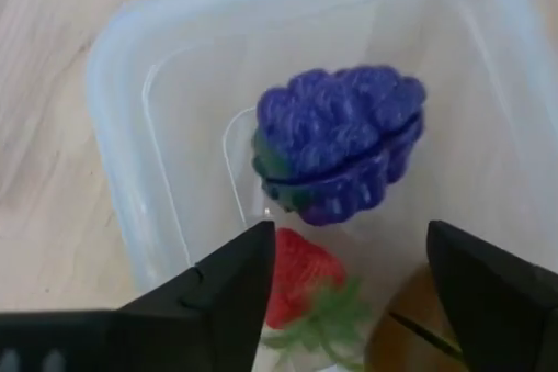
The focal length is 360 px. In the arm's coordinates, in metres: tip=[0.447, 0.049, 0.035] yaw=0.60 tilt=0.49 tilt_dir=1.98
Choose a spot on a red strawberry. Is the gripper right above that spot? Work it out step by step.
Red strawberry: at (303, 284)
Spot straight below the gripper: (338, 236)
Gap right in the picture: about -0.016 m
Gap up in the picture: about -0.015 m
Picture right, in the arm's axes = (cos(yaw), sin(yaw)) = (cos(0.60), sin(0.60)) = (0.825, 0.565)
Picture up, in the arm's axes = (-sin(yaw), cos(yaw)) = (-0.565, 0.825)
Move = gap right * picture right + gap up * picture up = -0.016 * (0.825, 0.565) + (-0.015) * (-0.565, 0.825) = (-0.005, -0.021) m
Target = tip + move = (0.447, 0.049) + (-0.005, -0.021) = (0.442, 0.028) m
Length of the move = sqrt((-0.005)^2 + (-0.021)^2) = 0.022 m
Lined up (within 0.02 m)? 0.022 >= 0.02, so no
